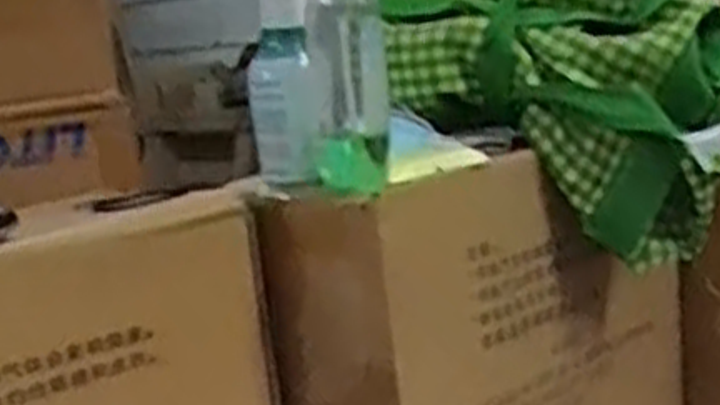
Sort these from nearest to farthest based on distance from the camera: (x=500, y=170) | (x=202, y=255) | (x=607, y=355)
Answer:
(x=202, y=255), (x=500, y=170), (x=607, y=355)

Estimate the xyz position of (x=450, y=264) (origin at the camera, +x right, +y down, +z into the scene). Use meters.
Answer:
(0.044, 0.030, 0.606)

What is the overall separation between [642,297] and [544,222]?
0.11 metres

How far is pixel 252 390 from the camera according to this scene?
23.41 inches

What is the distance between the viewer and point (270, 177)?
2.074 feet

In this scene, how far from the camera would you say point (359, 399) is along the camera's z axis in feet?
1.94

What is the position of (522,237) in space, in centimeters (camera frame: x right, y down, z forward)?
(8.4, 1.8, 64.9)

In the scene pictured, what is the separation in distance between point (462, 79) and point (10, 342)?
0.955ft

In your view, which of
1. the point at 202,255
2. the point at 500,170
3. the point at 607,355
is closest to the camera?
the point at 202,255

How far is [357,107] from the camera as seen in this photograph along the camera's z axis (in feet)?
2.00

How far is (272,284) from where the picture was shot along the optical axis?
603 mm

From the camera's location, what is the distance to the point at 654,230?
0.66 metres

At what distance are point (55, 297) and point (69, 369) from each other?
0.110ft

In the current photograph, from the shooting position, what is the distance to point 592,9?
668 millimetres

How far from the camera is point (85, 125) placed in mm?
753

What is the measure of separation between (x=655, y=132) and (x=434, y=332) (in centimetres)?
15.5

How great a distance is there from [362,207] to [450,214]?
0.186 feet

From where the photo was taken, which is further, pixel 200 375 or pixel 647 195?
pixel 647 195

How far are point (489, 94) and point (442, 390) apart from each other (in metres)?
0.17

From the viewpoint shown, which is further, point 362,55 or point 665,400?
point 665,400

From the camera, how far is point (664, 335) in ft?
2.51

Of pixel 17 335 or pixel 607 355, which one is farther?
pixel 607 355

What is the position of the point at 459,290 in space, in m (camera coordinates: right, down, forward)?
(0.048, 0.043, 0.611)
